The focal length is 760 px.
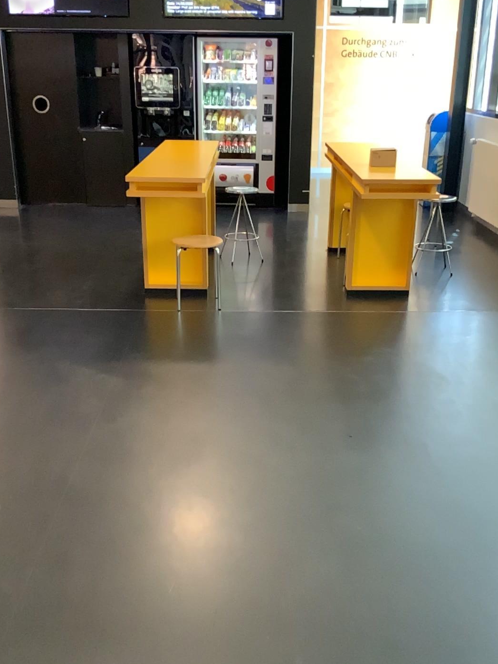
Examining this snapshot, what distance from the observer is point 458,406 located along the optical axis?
3730 mm

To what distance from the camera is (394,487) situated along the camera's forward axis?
2.99 m

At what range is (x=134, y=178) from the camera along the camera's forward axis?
4.98m

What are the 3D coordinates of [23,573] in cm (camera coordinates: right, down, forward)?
(-73, 79, 245)

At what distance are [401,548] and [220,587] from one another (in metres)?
0.66

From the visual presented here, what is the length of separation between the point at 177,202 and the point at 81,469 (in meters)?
2.34

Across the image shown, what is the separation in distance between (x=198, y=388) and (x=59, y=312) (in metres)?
1.50

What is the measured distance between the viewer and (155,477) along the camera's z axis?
307 centimetres

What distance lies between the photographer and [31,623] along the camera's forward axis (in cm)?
223

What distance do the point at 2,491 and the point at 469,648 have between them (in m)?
1.80

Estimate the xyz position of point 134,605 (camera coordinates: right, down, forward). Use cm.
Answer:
(-35, 85, 232)

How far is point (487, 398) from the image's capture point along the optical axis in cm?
382

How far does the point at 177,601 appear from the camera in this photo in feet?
7.67

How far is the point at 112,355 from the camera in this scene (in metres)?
4.32

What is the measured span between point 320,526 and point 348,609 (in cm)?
46

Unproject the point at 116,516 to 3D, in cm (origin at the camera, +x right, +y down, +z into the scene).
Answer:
(-49, 68, 279)

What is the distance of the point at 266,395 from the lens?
3844 millimetres
